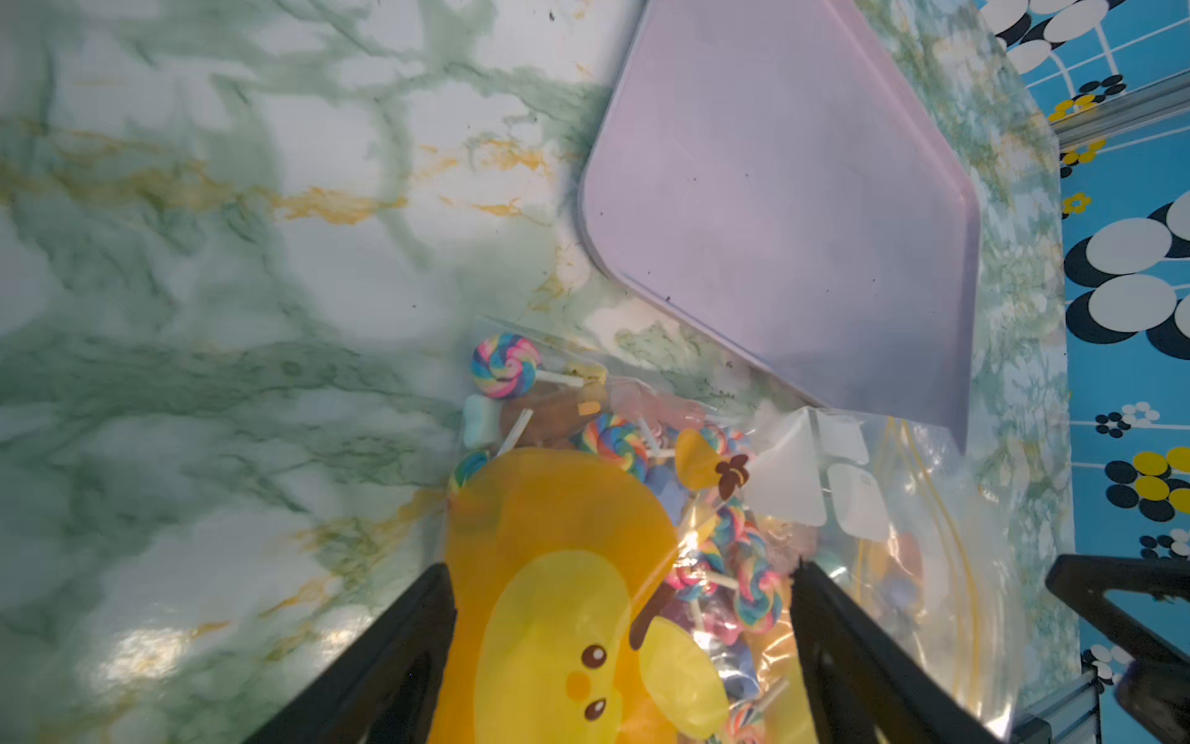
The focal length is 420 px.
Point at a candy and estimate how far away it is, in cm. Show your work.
Pixel: (502, 363)
Edges: (473, 377), (540, 355)
Size in the image = √((540 - 473)² + (377 - 355)²) = 71 px
Actual size ≈ 2.6 cm
Depth = focal length · actual size / size in the image = 420 · 2.6 / 71 = 15.4 cm
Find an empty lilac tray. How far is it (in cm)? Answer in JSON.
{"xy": [773, 193], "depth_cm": 26.1}
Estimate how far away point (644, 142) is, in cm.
20.9
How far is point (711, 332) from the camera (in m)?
0.223
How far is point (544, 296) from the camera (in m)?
0.180
